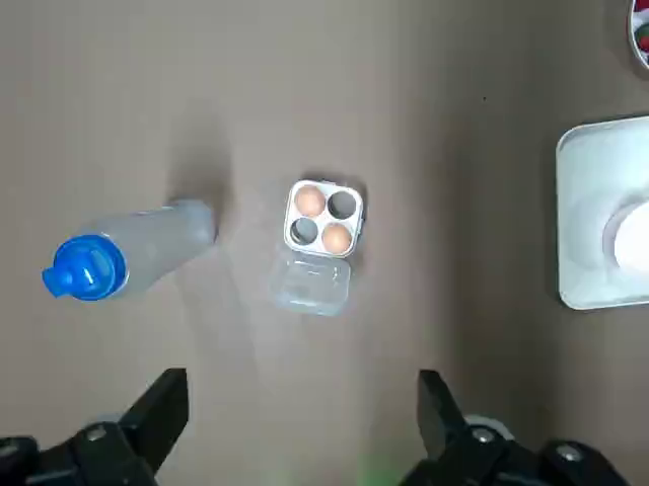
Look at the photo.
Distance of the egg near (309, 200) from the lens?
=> About 0.545 meters
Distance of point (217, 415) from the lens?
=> About 0.668 meters
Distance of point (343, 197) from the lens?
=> About 0.566 meters
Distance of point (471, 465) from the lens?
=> About 0.084 meters
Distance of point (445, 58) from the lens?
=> About 0.534 meters
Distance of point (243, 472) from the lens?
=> About 0.686 meters
